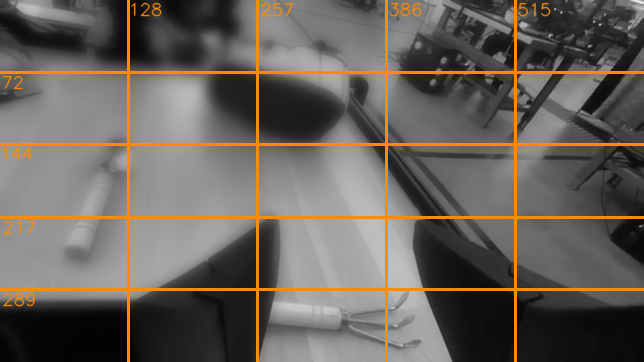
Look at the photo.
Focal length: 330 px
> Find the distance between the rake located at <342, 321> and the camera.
Approximately 0.270m.
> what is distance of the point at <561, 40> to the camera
Around 2.920m.
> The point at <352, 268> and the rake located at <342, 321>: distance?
Around 0.058m.
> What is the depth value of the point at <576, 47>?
The depth is 2.960m.
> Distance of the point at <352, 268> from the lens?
Depth: 0.318m.
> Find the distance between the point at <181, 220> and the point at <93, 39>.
~0.391m
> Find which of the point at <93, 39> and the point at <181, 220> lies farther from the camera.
The point at <93, 39> is more distant.
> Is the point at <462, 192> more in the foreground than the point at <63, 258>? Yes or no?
No.
